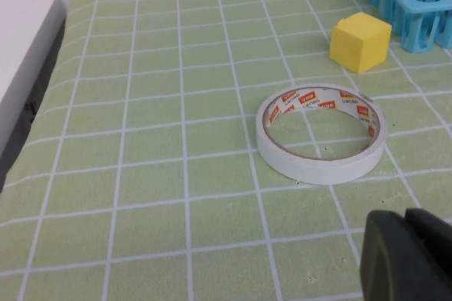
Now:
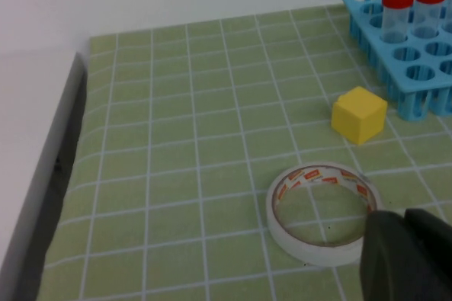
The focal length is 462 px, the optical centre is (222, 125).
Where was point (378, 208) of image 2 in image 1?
[381, 125]
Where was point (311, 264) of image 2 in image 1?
[305, 181]
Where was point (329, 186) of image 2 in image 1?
[326, 111]
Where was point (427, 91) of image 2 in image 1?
[435, 17]
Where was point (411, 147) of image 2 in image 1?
[417, 75]
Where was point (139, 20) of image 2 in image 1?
out of view
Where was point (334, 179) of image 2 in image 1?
[332, 103]
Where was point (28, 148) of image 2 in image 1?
out of view
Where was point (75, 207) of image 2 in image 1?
[43, 129]
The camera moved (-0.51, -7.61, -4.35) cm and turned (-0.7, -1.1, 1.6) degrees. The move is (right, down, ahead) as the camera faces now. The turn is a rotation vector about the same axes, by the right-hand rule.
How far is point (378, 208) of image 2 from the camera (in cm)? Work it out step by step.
In image 1: (381, 125)
Lens distortion: small
Without the rotation = (381, 125) rotated by (0.7, 1.1, -1.6) degrees = (391, 115)
Disparity in y = 115 - 208 = -93 px
Pixels from centre = 115 - 125 = -10 px
Depth = (focal length * move down - pixels from centre * move ahead) / disparity = (462 * (-7.61) - (-10) * (-4.35)) / (-93) = (-3515.82 - 43.5) / (-93) = -3559.32 / (-93) = 38.3 cm
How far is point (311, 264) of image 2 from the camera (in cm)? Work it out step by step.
In image 1: (305, 181)
Lens distortion: small
Without the rotation = (305, 181) rotated by (0.7, 1.1, -1.6) degrees = (316, 173)
Disparity in y = 173 - 264 = -91 px
Pixels from centre = 173 - 125 = 48 px
Depth = (focal length * move down - pixels from centre * move ahead) / disparity = (462 * (-7.61) - 48 * (-4.35)) / (-91) = (-3515.82 - (-208.8)) / (-91) = -3307.02 / (-91) = 36.3 cm
